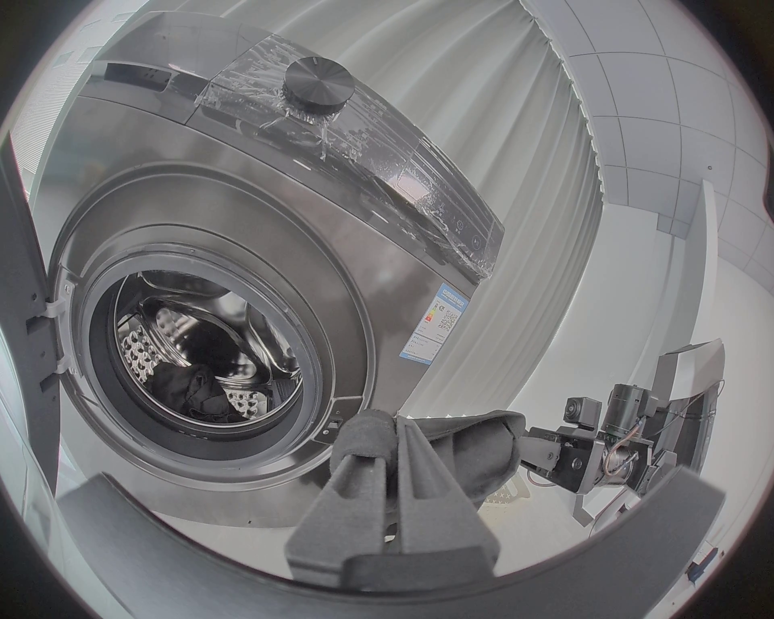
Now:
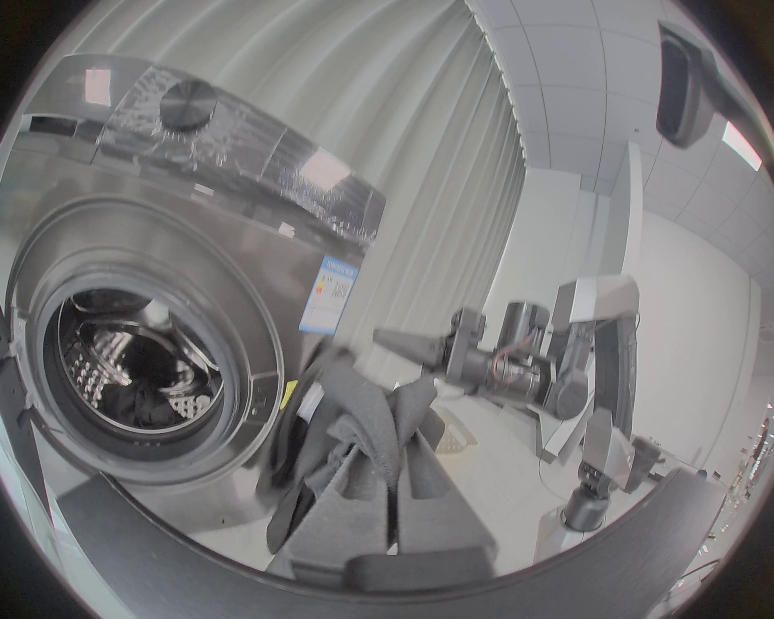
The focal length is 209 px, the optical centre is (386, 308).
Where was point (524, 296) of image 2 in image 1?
[592, 343]
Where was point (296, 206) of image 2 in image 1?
[427, 224]
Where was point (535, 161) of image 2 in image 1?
[612, 196]
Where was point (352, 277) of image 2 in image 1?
[461, 308]
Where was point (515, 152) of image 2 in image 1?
[594, 186]
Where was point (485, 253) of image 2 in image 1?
[558, 291]
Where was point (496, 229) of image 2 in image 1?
[572, 267]
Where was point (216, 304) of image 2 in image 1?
[318, 316]
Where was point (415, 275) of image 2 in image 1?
[489, 307]
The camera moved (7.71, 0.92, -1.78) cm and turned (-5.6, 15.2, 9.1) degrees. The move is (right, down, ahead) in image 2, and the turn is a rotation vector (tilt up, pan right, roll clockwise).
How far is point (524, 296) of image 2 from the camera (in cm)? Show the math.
In image 1: (592, 343)
Lens distortion: too large to triangulate
Estimated depth ≈ 207.3 cm
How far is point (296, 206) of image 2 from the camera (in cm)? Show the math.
In image 1: (427, 224)
Lens distortion: too large to triangulate
Estimated depth ≈ 21.8 cm
